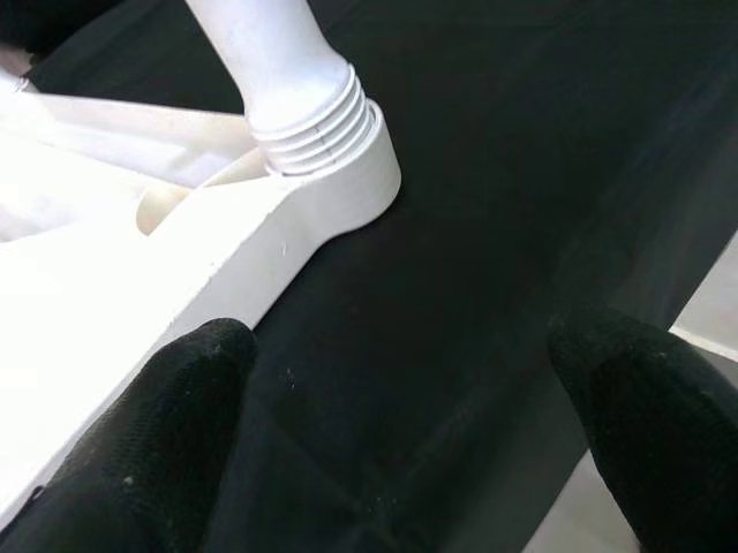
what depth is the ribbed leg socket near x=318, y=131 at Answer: 19.3 centimeters
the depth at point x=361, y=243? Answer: 23.8 centimeters
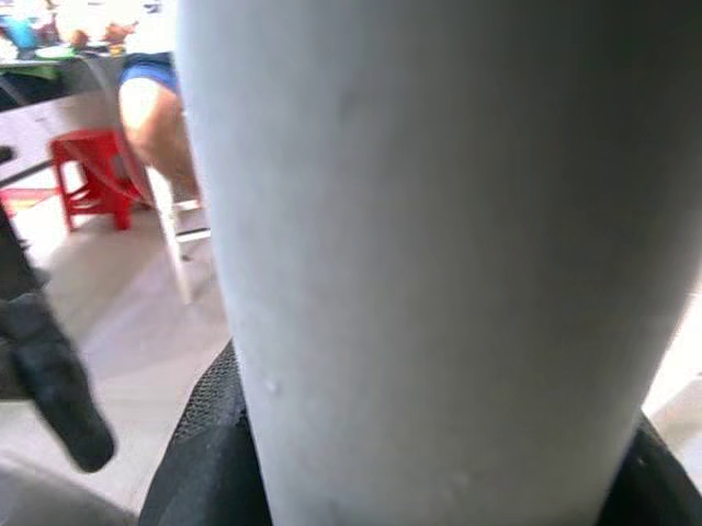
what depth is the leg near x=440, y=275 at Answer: 4.6 centimeters
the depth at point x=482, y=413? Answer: 5.3 centimeters
